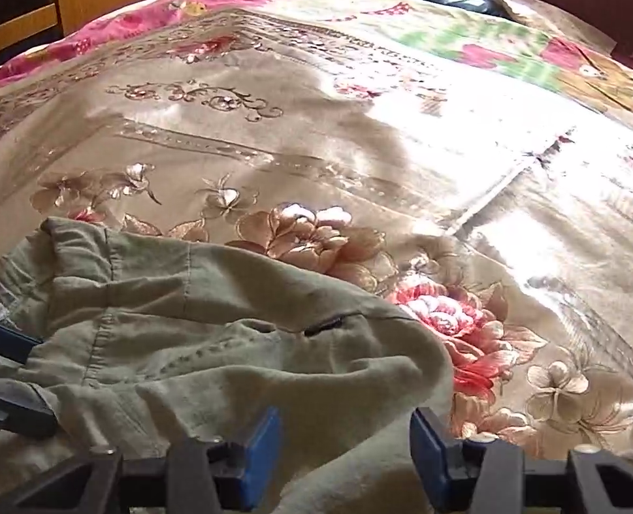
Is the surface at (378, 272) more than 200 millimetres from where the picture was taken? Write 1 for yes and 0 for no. 1
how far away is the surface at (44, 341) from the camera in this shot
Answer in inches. It's 10.1 inches away.
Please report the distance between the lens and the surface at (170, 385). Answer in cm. I'd say 21.9 centimetres.
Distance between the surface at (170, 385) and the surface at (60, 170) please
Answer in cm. Approximately 28.7 centimetres.
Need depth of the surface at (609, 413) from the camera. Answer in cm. Around 25.0 centimetres.
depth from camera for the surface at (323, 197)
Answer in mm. Estimated at 399 millimetres.
